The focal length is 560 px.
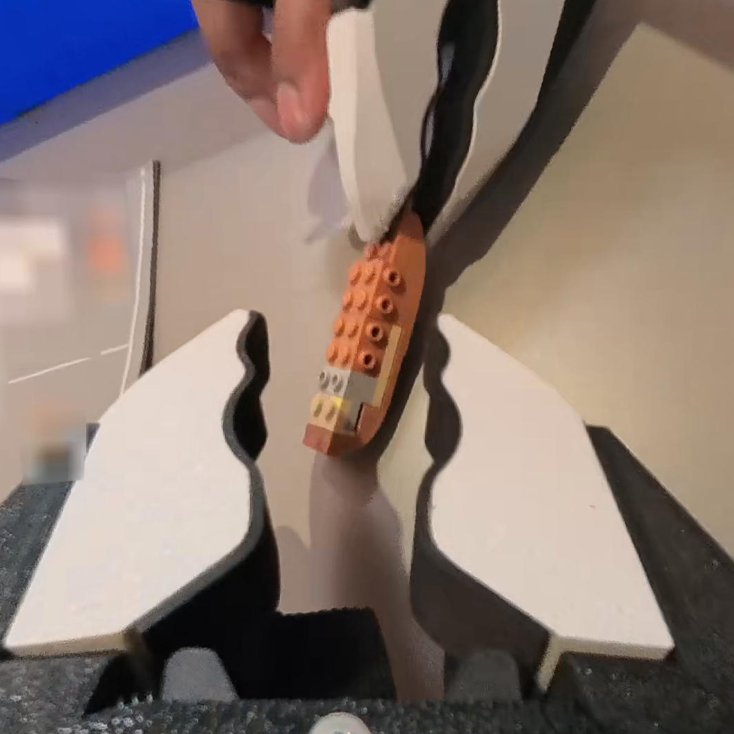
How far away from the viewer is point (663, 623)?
6.4 cm

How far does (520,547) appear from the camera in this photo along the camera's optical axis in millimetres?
72

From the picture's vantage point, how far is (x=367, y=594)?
15.3 centimetres

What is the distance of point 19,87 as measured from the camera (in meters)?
0.292

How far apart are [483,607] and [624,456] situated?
3.7cm

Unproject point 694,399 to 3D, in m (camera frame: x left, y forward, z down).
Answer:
(-0.082, 0.144, 0.009)

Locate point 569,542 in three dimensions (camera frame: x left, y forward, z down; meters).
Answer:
(-0.026, 0.073, 0.023)

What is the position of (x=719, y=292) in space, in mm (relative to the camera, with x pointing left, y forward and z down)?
(-93, 152, -20)

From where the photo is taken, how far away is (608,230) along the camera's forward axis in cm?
16.8

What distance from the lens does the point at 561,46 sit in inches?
6.51

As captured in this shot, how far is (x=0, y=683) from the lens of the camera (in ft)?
0.182

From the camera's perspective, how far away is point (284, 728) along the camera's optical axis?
0.050 meters

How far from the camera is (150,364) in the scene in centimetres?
21.0
